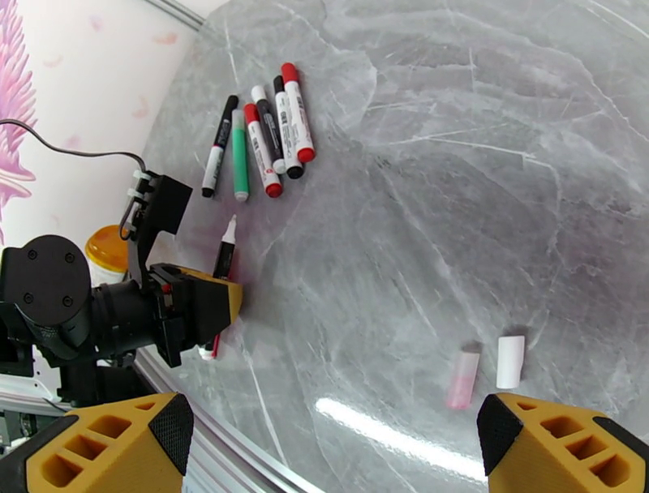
Weighing the opaque white cap at (511, 361) against the grey marbled table at (487, 162) for camera distance, the nearer is the opaque white cap.
In terms of distance to the camera, between the capped pens at (261, 138) and the translucent pink cap at (464, 379) the larger belongs to the capped pens.
The spot at (148, 62) is more remote from the camera than the spot at (331, 427) by 37.8cm.
From the lens, the spot at (87, 99) is about 53.5cm away.
The spot at (337, 428) appears at a camera distance of 24.1cm.
